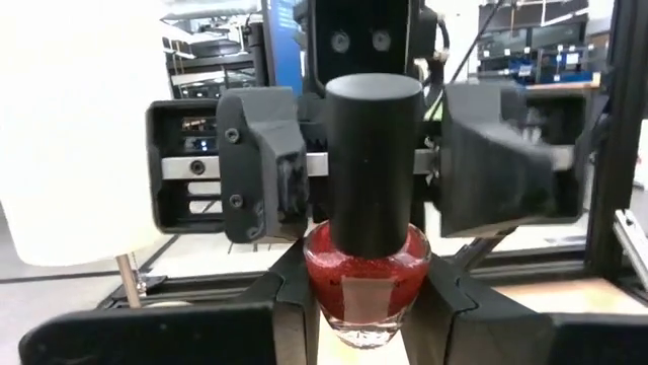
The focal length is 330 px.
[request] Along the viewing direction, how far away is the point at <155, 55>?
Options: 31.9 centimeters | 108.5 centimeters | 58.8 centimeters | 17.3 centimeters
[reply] 31.9 centimeters
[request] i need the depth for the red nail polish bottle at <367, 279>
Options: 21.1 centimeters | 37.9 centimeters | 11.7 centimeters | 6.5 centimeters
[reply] 6.5 centimeters
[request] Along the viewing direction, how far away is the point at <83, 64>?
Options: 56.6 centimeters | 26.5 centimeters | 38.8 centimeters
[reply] 26.5 centimeters
